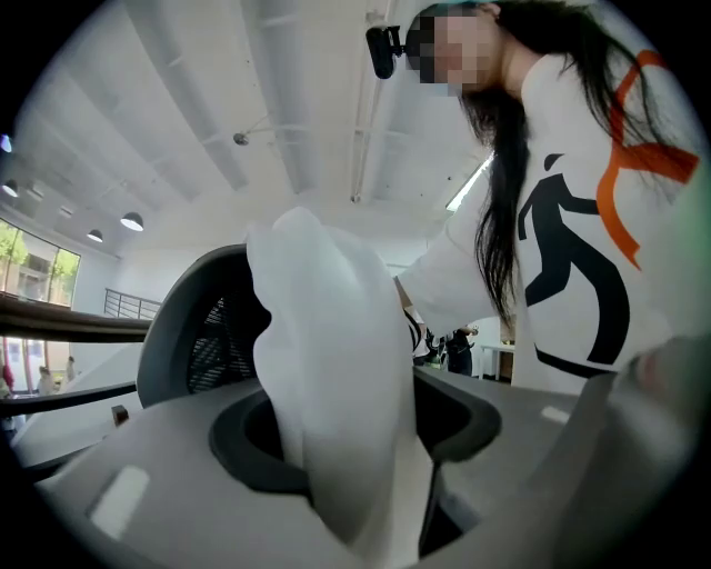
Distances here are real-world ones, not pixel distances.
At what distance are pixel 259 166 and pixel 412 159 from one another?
2719 mm

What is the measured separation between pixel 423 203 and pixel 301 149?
2.540 metres

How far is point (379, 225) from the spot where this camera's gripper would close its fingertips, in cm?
341.4

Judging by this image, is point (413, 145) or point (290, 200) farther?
point (290, 200)

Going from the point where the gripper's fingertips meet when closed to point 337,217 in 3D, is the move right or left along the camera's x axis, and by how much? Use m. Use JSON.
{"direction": "left", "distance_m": 0.448}

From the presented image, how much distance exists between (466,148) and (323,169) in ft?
7.639

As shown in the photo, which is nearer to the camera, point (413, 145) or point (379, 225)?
point (413, 145)

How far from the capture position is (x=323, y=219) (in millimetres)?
3216

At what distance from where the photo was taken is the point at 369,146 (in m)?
2.027

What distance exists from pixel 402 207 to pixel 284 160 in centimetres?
246.6

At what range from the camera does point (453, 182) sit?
247.0 cm

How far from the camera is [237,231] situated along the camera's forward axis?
10.112 ft

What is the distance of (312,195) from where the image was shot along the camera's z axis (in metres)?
3.296

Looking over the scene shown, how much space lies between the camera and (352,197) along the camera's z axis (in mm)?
3110

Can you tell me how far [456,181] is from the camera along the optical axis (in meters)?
2.434

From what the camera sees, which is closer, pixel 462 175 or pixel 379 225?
pixel 462 175

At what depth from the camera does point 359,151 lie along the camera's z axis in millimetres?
2095

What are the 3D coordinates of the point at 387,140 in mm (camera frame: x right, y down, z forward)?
(400, -2069, 1929)

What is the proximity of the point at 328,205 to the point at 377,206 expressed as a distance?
1.024m

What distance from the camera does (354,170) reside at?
8.113 ft

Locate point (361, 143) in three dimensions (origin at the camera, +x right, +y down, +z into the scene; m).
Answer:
(0.037, -2.018, 1.963)

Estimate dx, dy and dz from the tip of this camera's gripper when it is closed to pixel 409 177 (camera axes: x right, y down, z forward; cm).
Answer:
(86.9, -195.3, 245.5)

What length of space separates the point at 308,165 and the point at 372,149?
3.837ft

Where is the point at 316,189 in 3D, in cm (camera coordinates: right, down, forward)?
(-89.0, -200.9, 315.1)
